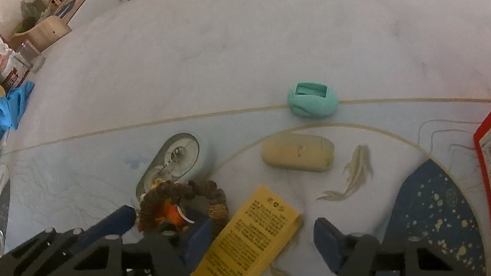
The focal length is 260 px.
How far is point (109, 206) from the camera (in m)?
0.216
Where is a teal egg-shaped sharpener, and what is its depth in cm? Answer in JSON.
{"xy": [308, 99], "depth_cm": 18.9}
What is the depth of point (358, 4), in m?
0.250
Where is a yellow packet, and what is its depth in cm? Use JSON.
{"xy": [265, 222], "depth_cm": 14.9}
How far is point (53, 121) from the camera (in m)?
0.301
